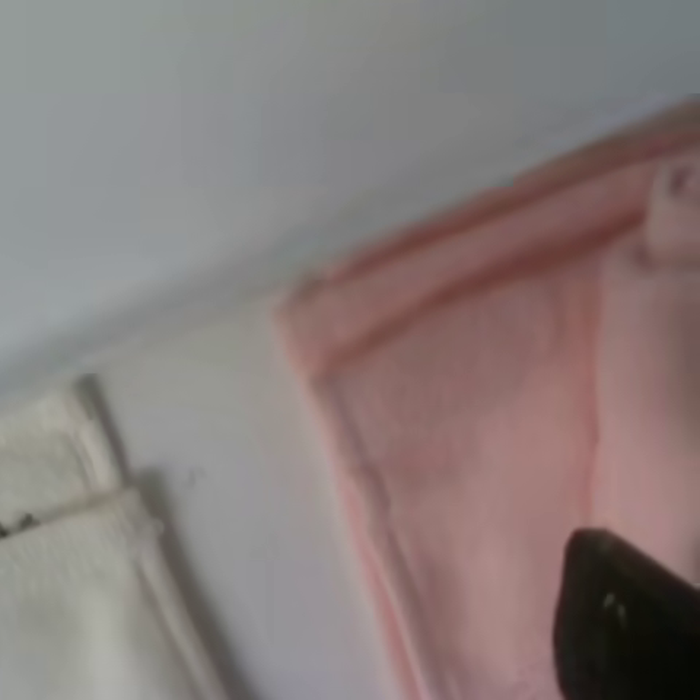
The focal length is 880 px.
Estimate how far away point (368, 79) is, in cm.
16.5
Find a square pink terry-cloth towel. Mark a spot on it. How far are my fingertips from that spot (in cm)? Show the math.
Where the fingertips would meet: pixel (265, 571), depth ≈ 12.4 cm
Square pink terry-cloth towel: pixel (442, 349), depth ≈ 18.2 cm
Forward = object depth - fingertip depth = 18.2 - 12.4 = 5.8 cm
Right of the fingertips ≈ 3.8 cm
Down from the fingertips ≈ -3.2 cm
Distance = sqrt(forward^2 + right^2 + down^2) = sqrt(5.8^2 + 3.8^2 + (-3.2)^2) = 7.6 cm
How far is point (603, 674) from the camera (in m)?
0.110
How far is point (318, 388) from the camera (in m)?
0.182
